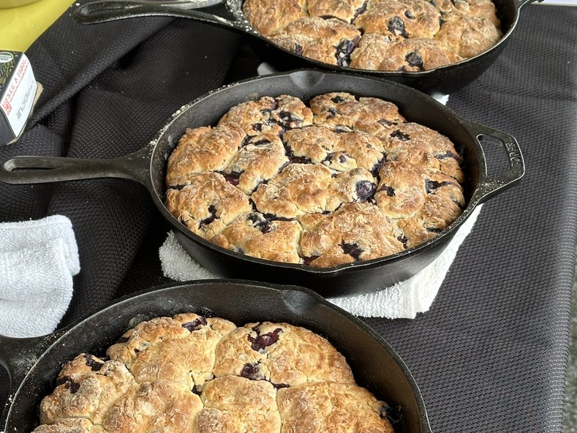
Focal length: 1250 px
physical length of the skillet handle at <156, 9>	15.7cm
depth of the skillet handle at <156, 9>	111.8cm
